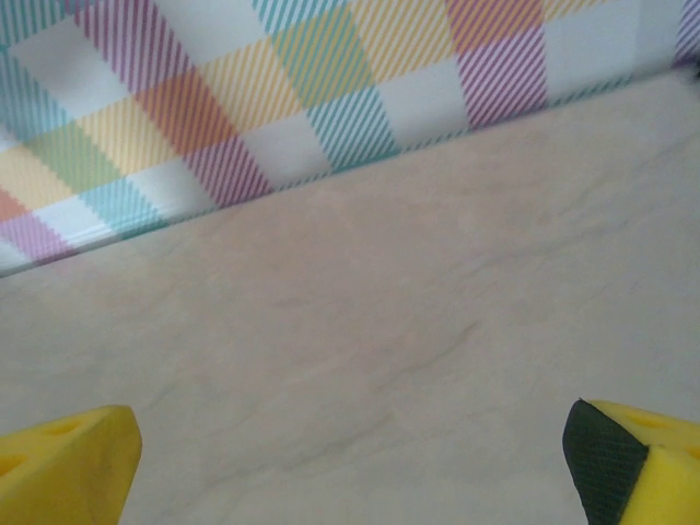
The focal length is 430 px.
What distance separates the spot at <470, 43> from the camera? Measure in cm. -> 43.8 cm
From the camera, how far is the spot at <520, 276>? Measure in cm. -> 34.4 cm
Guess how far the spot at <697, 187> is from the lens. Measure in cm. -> 33.6 cm
